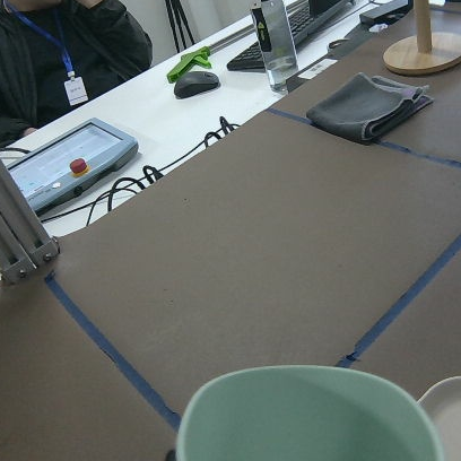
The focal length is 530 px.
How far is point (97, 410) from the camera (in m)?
0.442
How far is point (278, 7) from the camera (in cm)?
101.7
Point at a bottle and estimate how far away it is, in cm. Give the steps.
Pixel: (269, 15)
Endpoints: (257, 33), (289, 26)
Apparent size = √((289 - 257)² + (33 - 26)²) = 33 px
Physical size ≈ 6.5 cm
Depth = focal length × physical size / apparent size = 530 × 6.5 / 33 = 104.4 cm
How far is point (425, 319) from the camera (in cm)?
43.4
